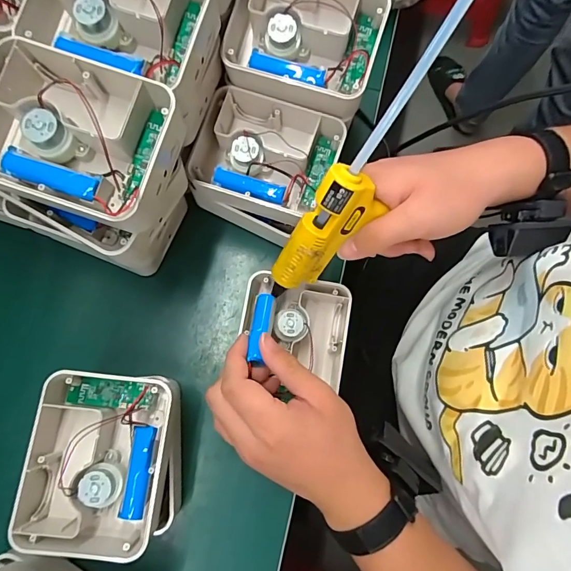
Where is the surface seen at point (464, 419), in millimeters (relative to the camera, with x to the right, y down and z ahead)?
(154, 117, 350)

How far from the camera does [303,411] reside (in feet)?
0.991

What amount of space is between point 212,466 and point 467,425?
0.767 feet

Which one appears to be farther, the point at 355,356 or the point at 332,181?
the point at 355,356

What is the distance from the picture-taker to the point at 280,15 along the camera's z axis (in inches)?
13.41

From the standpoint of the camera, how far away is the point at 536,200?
1.049 ft

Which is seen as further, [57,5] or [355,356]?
[355,356]

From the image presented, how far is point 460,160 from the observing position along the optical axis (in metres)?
0.310

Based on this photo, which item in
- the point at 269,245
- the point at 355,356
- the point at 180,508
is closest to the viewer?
the point at 180,508

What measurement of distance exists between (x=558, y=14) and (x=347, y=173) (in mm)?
941

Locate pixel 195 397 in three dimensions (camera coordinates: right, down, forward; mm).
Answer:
(-89, 110, 389)

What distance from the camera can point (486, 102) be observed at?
119.1cm

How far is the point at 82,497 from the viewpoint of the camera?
288 millimetres

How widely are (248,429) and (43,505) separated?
176 mm

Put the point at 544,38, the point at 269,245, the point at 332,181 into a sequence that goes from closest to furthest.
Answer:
the point at 332,181 → the point at 269,245 → the point at 544,38

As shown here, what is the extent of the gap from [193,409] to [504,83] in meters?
1.209

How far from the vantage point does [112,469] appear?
0.309 meters

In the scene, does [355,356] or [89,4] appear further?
[355,356]

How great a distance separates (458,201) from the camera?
0.973 feet

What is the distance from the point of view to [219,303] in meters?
0.413

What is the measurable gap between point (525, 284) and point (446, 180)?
11.9 centimetres

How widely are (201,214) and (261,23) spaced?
0.185m

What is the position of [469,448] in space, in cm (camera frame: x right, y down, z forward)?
(15.0, 13.4, 33.0)
